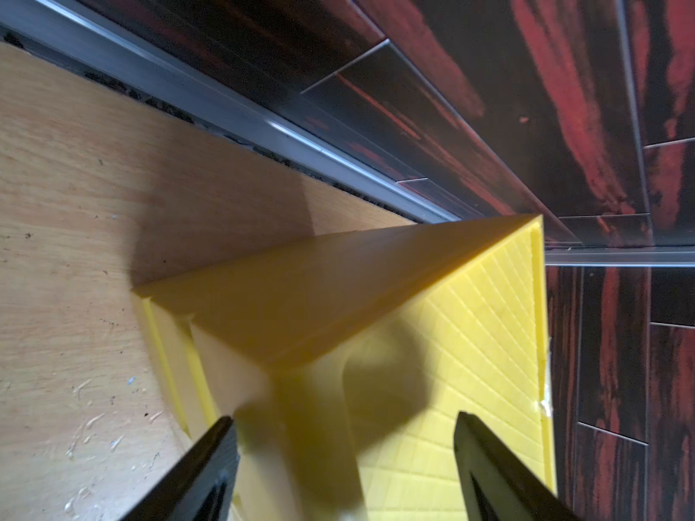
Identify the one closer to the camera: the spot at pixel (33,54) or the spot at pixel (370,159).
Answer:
the spot at pixel (33,54)
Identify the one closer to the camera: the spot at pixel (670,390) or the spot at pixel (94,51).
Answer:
the spot at pixel (94,51)
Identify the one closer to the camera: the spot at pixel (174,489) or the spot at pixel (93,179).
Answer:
the spot at pixel (174,489)
